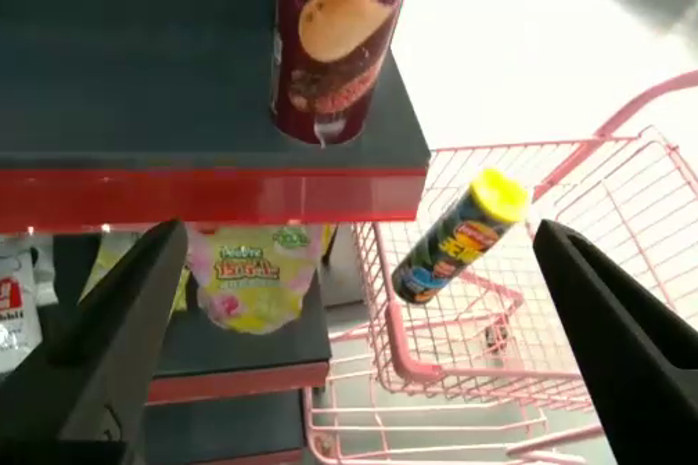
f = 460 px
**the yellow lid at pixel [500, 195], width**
Just about 2.4 inches.

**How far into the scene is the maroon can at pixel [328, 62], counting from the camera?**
Roughly 9.5 inches.

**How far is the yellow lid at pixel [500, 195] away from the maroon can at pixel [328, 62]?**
11.4 inches or so.

